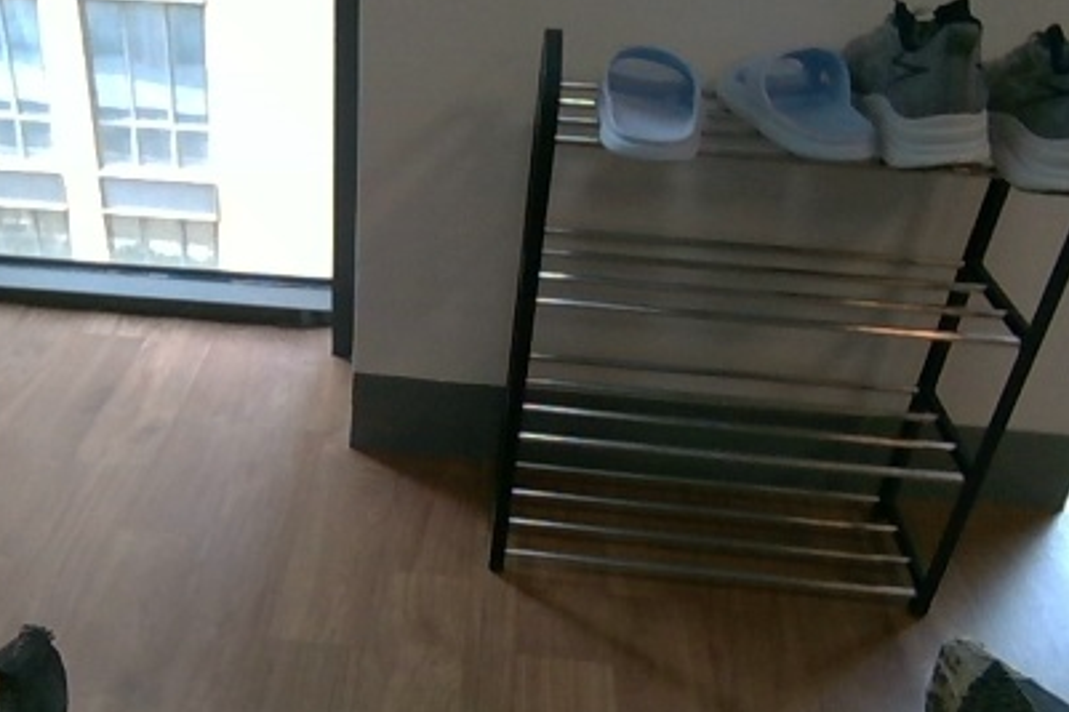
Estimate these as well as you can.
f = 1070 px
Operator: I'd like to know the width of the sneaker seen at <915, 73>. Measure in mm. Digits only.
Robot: 97
